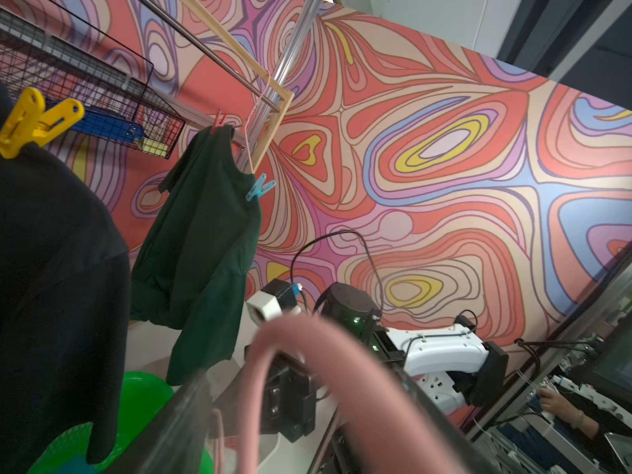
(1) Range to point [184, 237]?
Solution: 60.8 cm
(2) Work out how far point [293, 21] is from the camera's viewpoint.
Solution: 83.6 cm
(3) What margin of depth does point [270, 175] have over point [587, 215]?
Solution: 28.8 cm
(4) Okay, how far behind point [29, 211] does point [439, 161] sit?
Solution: 58.4 cm
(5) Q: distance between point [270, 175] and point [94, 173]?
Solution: 50.4 cm
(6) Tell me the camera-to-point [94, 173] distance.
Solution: 60.2 cm
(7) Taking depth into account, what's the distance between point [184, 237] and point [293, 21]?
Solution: 72.8 cm
